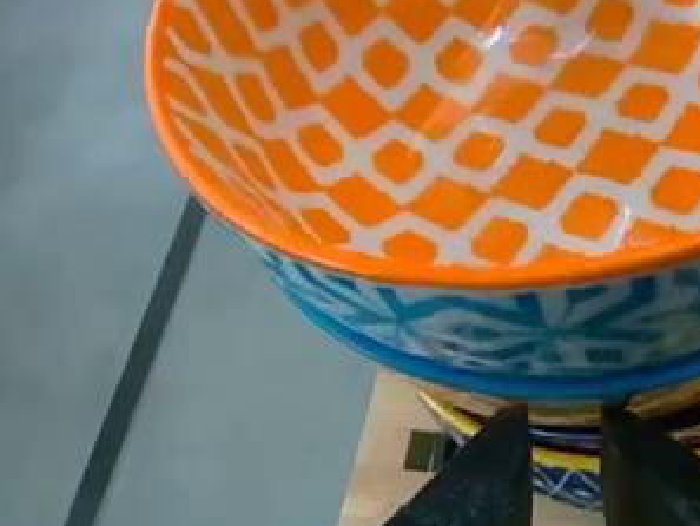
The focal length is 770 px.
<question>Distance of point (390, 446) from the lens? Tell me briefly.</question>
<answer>The distance between the lens and point (390, 446) is 8.7in.</answer>
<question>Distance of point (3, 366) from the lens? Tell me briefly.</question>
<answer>The distance between the lens and point (3, 366) is 73.7in.</answer>
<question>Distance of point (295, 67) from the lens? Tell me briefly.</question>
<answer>The distance between the lens and point (295, 67) is 5.8in.</answer>
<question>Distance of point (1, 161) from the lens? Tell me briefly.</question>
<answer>The distance between the lens and point (1, 161) is 92.3in.</answer>
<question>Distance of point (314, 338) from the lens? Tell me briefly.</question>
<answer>The distance between the lens and point (314, 338) is 59.5in.</answer>
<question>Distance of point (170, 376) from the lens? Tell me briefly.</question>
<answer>The distance between the lens and point (170, 376) is 64.1in.</answer>
